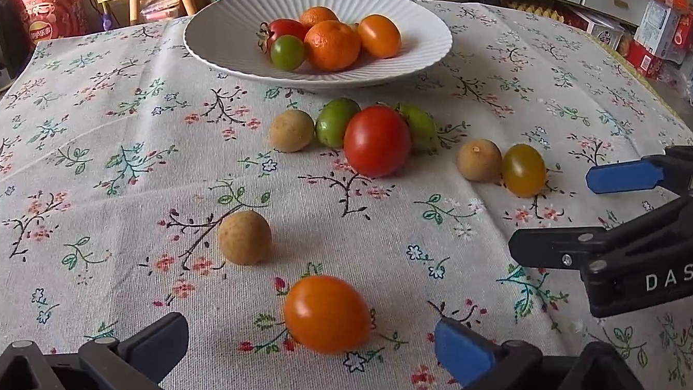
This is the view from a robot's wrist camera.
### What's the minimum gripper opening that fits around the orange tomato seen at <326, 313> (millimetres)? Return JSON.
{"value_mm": 35}

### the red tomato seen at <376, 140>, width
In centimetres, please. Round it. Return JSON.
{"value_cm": 4}

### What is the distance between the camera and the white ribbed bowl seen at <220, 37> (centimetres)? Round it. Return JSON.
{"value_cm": 28}

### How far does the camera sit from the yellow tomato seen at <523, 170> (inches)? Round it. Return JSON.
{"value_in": 8}

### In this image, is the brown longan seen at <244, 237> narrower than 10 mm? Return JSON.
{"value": false}

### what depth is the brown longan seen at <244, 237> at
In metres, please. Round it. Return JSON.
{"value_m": 0.17}

